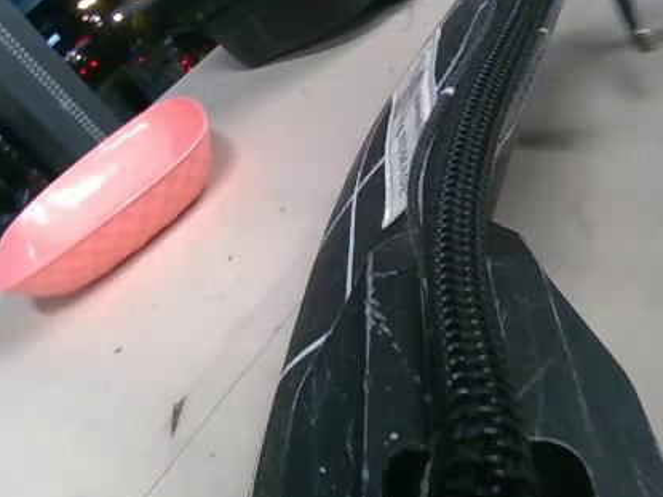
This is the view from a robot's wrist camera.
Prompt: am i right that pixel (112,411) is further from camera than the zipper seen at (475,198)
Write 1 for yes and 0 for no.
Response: 1

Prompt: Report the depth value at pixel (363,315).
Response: Measured from the camera, pixel (363,315) is 6.9 cm away.

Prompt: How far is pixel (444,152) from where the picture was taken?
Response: The distance from the camera to pixel (444,152) is 8.0 cm.

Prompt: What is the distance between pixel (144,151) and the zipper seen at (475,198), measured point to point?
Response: The 3D distance between pixel (144,151) and the zipper seen at (475,198) comes to 36.4 cm.

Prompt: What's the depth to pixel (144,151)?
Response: Pixel (144,151) appears at a camera distance of 40.8 cm.

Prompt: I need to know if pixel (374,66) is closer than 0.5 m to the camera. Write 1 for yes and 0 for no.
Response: 1

